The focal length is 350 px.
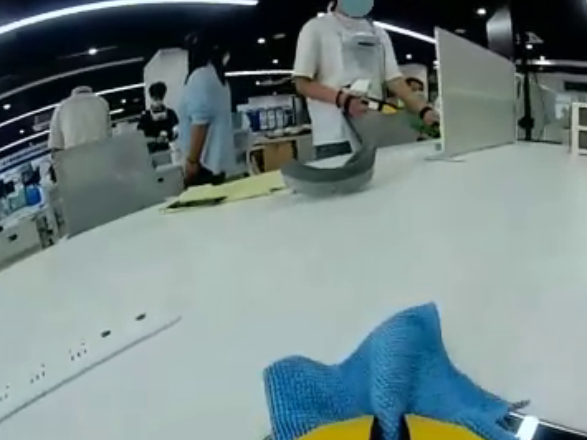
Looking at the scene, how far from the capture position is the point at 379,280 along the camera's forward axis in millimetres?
252

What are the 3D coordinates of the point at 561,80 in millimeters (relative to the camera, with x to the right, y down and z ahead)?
(4404, -2687, 4427)

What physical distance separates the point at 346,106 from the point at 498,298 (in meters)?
1.203

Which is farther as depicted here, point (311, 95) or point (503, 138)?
point (311, 95)

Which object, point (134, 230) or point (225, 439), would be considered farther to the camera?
point (134, 230)

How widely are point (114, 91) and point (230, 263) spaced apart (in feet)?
22.401

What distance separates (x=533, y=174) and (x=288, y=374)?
661mm

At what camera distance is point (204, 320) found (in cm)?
24.0

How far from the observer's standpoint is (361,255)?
0.305 metres

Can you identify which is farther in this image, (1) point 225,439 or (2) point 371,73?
(2) point 371,73

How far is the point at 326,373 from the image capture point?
12.6cm

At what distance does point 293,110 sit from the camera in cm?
584.4

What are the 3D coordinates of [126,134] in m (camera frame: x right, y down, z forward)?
(-0.751, -0.383, 1.386)

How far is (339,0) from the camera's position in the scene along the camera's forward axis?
4.277 feet

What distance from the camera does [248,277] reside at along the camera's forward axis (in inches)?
11.86

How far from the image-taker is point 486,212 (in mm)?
370

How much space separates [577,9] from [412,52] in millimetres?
3064

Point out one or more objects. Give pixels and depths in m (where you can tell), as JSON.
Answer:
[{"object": "white power strip", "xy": [48, 374]}, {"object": "blue cleaning cloth", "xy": [396, 374], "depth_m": 0.118}, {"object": "divider panel", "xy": [475, 91], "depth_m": 0.932}]
